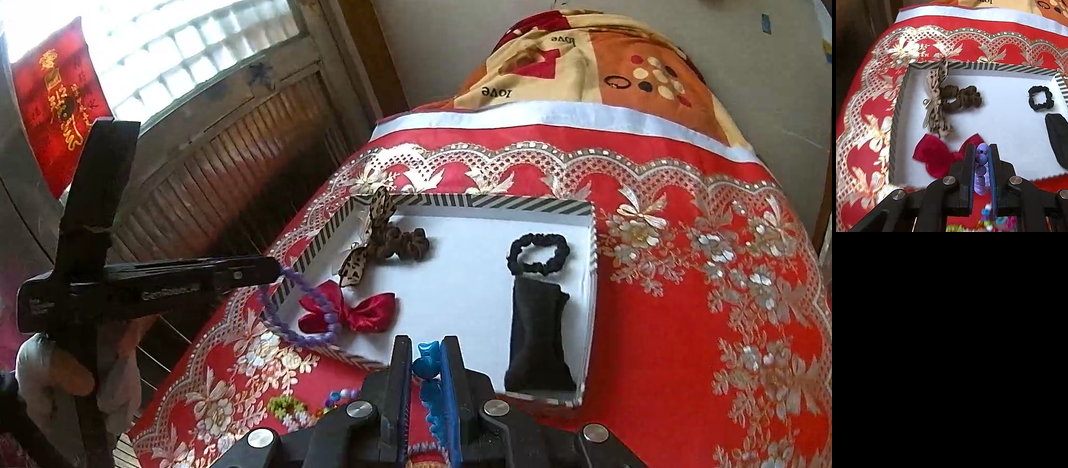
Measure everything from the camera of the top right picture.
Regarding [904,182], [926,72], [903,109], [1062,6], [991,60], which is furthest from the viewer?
[1062,6]

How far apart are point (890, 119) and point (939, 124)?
3.90 inches

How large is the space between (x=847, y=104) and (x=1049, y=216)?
0.373m

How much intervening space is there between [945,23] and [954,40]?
0.212ft

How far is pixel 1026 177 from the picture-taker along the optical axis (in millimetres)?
227

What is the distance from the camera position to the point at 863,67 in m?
0.352

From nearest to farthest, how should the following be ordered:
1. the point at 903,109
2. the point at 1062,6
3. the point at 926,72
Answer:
the point at 903,109 → the point at 926,72 → the point at 1062,6

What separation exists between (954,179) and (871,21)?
2.213 feet

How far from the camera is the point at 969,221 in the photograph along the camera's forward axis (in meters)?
0.200

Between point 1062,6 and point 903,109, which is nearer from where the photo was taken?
point 903,109

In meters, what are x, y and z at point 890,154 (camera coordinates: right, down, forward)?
(-0.088, 0.054, 0.218)

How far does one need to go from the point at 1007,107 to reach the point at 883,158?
23.8cm

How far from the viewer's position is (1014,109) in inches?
11.49

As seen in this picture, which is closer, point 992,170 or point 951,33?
point 992,170

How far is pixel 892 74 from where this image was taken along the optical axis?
342 millimetres

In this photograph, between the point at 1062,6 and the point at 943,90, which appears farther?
the point at 1062,6

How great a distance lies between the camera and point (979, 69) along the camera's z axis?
31.8 centimetres

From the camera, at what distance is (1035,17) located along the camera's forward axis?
0.366 metres

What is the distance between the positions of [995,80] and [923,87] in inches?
5.85

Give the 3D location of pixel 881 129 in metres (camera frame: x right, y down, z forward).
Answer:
(-0.127, 0.025, 0.275)

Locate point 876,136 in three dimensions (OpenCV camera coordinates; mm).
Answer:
(-135, 37, 268)

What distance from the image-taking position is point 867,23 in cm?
49.3

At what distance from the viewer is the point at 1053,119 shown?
246mm
